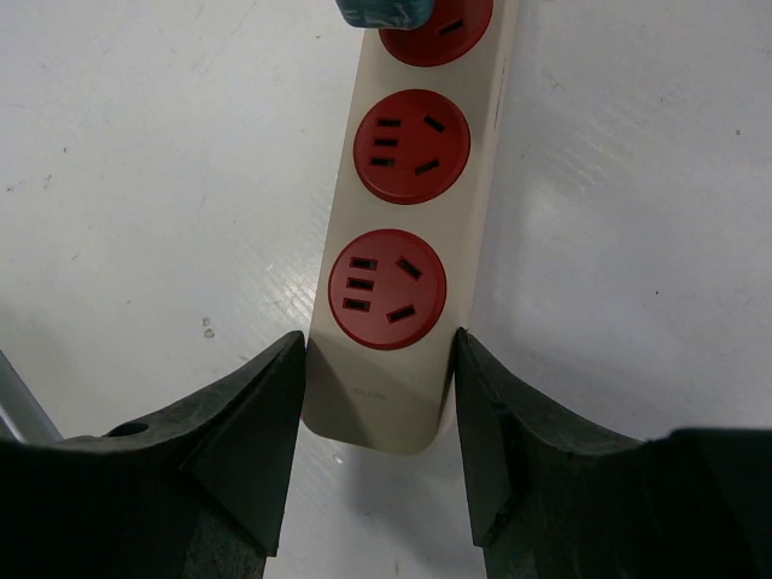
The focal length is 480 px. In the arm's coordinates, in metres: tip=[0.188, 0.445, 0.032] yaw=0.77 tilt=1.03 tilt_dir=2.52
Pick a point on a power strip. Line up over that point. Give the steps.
Power strip: at (390, 310)
Going straight down, the gripper lands at: (378, 346)
Gap right in the picture ≈ 0.007 m
Gap up in the picture ≈ 0.010 m
Picture right, in the arm's axes = (cos(yaw), sin(yaw)) = (cos(0.77), sin(0.77)) = (0.718, 0.696)
Picture up, in the arm's axes = (-sin(yaw), cos(yaw)) = (-0.696, 0.718)
Move = gap right * picture right + gap up * picture up = 0.007 * (0.718, 0.696) + 0.010 * (-0.696, 0.718) = (-0.002, 0.012) m
Target = tip + move = (0.188, 0.445) + (-0.002, 0.012) = (0.186, 0.457) m
Length of the move = sqrt((-0.002)^2 + 0.012^2) = 0.012 m
Already lined up (within 0.02 m)? 0.012 < 0.02, so yes
